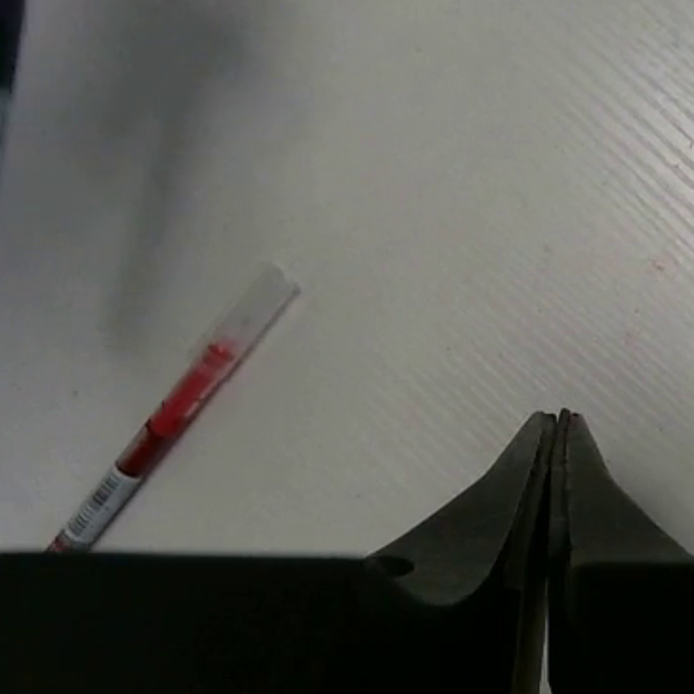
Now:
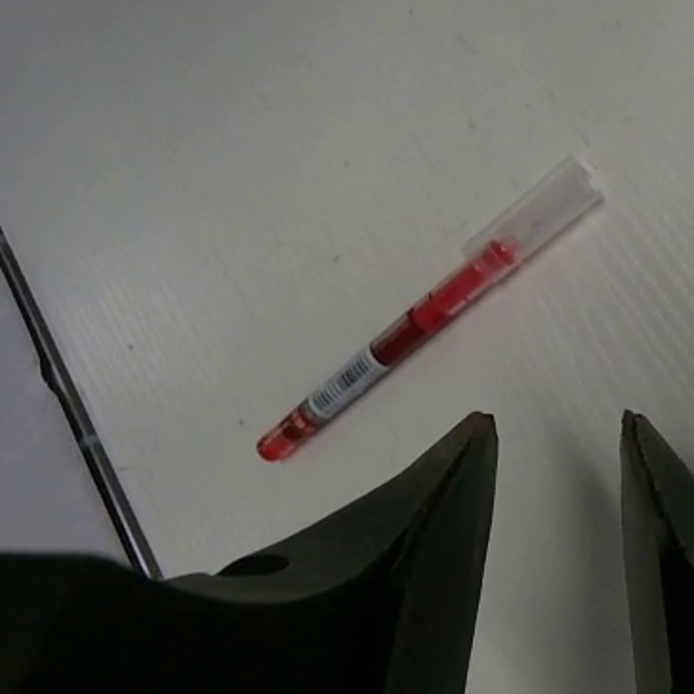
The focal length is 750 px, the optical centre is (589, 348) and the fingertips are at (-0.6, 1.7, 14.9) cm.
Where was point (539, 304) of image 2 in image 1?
[263, 389]
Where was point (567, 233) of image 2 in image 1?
[274, 323]
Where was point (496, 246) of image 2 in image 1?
[214, 348]
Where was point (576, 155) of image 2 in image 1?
[270, 258]
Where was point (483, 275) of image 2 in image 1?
[208, 375]
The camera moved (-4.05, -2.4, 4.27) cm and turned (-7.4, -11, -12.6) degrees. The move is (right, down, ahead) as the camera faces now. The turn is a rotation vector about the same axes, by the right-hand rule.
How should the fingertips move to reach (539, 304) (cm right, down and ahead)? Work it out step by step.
Same point in image 1: (263, 389)
Lens distortion: small
Corrected for the turn = (263, 389) rotated by (7.4, 11, 12.6) degrees = (430, 240)
Disparity in x = 430 − 539 = -109 px
Pixels from centre = 430 − 589 = -159 px
Depth = (focal length × move right − pixels from centre × move ahead) / disparity = (750 × (-4.05) − (-159) × 4.27) / (-109) = (-3037.5 − (-678.93)) / (-109) = -2358.57 / (-109) = 21.6 cm
Right of the camera = (x − centre x) × depth / focal length = (539 − 589) × 21.6 / 750 = -1.4 cm
Down from the camera = (y − centre y) × depth / focal length = (304 − 348) × 21.6 / 750 = -1.3 cm
Offset = (right, down, depth) − fingertips = (-1.4, -1.3, 21.6) − (-0.6, 1.7, 14.9) = (-0.8, -3.0, 6.7) cm
Between the fingers? no
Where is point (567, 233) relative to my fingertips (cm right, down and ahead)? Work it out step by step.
Same point in image 1: (274, 323)
Lens distortion: small
Corrected for the turn = (274, 323) rotated by (7.4, 11, 12.6) degrees = (450, 179)
Disparity in x = 450 − 567 = -117 px
Pixels from centre = 450 − 589 = -139 px
Depth = (focal length × move right − pixels from centre × move ahead) / disparity = (750 × (-4.05) − (-139) × 4.27) / (-117) = (-3037.5 − (-593.53)) / (-117) = -2443.97 / (-117) = 20.9 cm
Right of the camera = (x − centre x) × depth / focal length = (567 − 589) × 20.9 / 750 = -0.6 cm
Down from the camera = (y − centre y) × depth / focal length = (233 − 348) × 20.9 / 750 = -3.2 cm
Offset = (right, down, depth) − fingertips = (-0.6, -3.2, 20.9) − (-0.6, 1.7, 14.9) = (0.0, -4.9, 6.0) cm
Between the fingers? no
